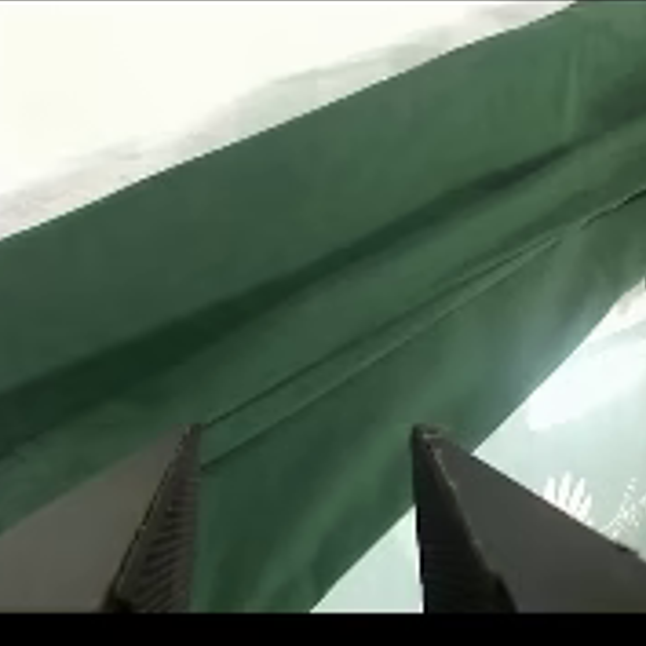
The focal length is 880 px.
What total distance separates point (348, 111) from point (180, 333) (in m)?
0.100

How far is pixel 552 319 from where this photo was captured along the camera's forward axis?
41.3cm

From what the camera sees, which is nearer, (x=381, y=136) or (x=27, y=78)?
(x=27, y=78)

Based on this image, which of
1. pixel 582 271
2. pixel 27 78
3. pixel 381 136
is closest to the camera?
pixel 27 78

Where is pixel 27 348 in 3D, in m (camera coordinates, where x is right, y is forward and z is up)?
(-0.079, 0.235, -0.007)

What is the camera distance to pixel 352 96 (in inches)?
12.03

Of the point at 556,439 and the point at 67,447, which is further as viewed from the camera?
the point at 556,439

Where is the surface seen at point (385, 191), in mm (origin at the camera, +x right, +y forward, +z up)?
(23, 323, 48)

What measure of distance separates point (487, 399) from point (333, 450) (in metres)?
0.098

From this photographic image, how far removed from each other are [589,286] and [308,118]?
0.207 metres

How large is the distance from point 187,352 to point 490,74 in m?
0.181

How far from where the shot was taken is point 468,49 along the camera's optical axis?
35.0 cm

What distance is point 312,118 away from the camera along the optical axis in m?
0.293

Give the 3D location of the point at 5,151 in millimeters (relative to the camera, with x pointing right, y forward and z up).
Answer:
(-83, 228, 45)

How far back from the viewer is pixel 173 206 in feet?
0.854

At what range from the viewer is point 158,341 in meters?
0.263

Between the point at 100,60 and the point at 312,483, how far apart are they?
0.154m

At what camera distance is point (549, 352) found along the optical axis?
1.370 ft

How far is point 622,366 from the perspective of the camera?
1.752ft

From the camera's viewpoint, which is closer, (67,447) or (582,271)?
(67,447)

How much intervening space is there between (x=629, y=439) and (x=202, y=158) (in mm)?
395

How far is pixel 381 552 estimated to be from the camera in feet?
1.234

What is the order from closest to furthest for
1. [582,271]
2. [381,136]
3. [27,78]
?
[27,78]
[381,136]
[582,271]
